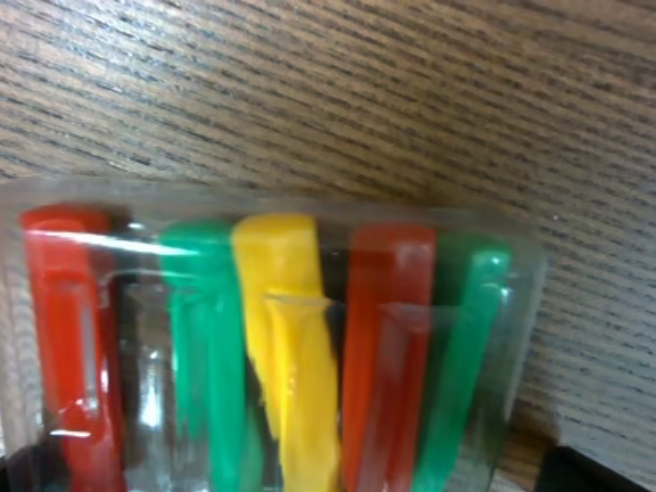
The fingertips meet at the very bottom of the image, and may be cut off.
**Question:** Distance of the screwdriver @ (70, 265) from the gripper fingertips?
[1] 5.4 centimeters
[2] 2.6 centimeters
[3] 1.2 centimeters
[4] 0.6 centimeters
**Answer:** [1] 5.4 centimeters

